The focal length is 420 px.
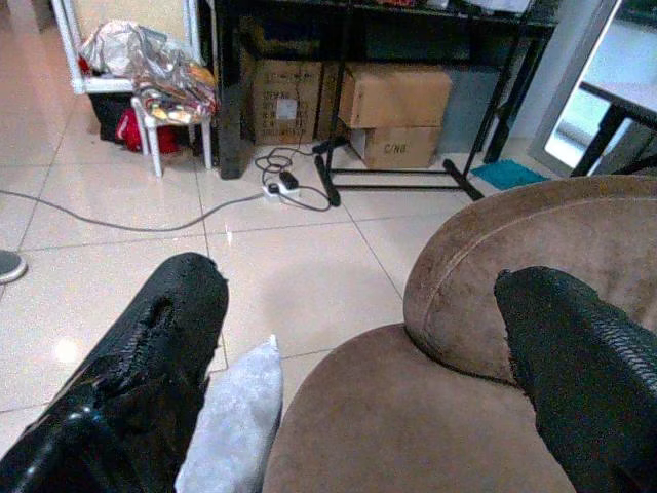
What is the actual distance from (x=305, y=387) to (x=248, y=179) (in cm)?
127.7

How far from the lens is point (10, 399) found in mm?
927

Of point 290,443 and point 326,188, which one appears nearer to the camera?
point 290,443

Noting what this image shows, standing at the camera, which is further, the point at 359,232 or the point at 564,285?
the point at 359,232

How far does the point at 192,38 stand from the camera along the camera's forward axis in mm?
1749

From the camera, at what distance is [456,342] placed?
24.57 inches

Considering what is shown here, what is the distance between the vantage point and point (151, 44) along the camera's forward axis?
1.609 metres

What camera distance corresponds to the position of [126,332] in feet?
0.224

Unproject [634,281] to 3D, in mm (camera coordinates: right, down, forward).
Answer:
(395, 51, 534)

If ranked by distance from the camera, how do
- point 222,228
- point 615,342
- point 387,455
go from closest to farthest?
point 615,342 < point 387,455 < point 222,228

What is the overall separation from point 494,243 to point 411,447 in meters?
0.290

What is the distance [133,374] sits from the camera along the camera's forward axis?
6.2cm

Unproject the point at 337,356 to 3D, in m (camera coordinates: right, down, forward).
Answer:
(0.013, 0.184, 0.667)

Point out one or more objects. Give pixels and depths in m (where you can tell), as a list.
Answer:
- sofa (493, 267)
- grey pillow (237, 421): 0.552 m

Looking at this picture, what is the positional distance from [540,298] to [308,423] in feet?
1.749

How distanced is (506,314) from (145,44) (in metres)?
1.845

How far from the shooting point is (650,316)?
0.530m

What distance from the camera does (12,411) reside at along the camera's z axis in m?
0.907
